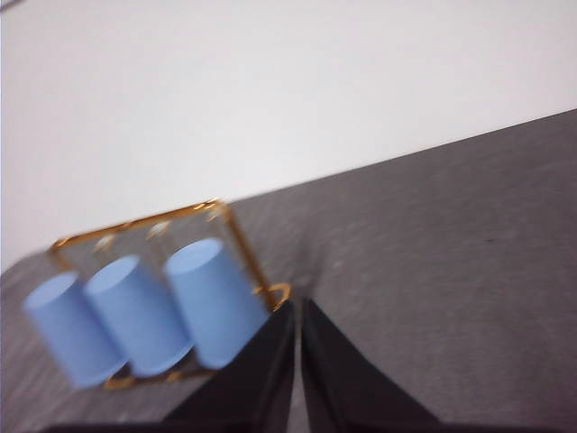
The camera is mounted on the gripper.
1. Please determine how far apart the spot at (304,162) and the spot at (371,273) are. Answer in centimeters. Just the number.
34.4
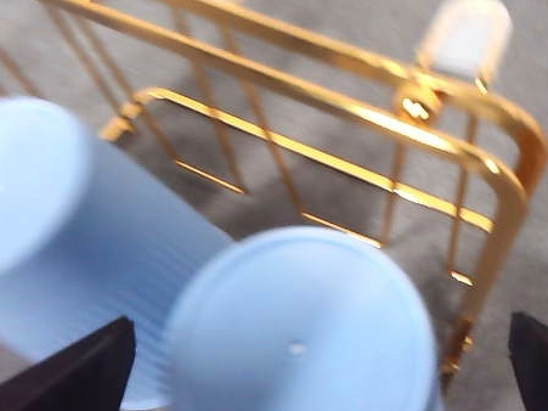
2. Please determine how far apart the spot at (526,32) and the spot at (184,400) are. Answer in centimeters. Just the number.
28.9
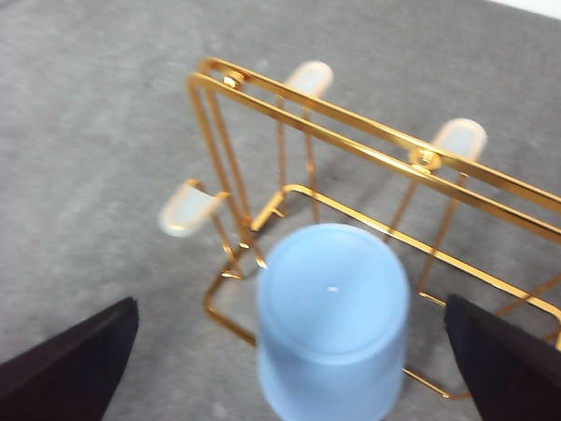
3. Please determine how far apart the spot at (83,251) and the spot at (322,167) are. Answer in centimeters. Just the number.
21.2
